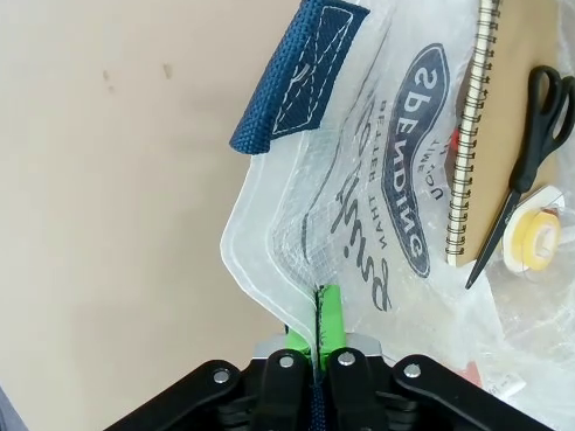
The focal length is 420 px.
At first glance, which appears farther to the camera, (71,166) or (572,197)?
(71,166)

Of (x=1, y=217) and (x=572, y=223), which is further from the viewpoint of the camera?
(x=1, y=217)

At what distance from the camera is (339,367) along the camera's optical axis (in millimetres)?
103

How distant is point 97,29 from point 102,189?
144 millimetres

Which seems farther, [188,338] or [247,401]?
[188,338]

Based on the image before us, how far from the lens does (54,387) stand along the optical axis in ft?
1.338

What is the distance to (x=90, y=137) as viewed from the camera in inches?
13.63

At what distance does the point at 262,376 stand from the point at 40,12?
397mm

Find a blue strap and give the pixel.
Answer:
[297,76]

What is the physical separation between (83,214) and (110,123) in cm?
8.8

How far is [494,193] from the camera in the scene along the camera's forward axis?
0.845 ft

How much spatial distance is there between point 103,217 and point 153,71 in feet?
0.450

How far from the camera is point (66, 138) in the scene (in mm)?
348

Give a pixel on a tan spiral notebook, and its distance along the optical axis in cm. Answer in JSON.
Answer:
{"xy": [503, 106], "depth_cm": 23.6}

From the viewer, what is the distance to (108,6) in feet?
1.053

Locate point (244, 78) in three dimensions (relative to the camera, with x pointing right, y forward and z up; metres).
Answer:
(-0.035, 0.329, 0.110)

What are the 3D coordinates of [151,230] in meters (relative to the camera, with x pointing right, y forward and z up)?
(-0.120, 0.360, -0.013)

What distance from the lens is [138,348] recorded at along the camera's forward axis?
386mm

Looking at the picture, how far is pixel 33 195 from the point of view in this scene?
0.361 metres
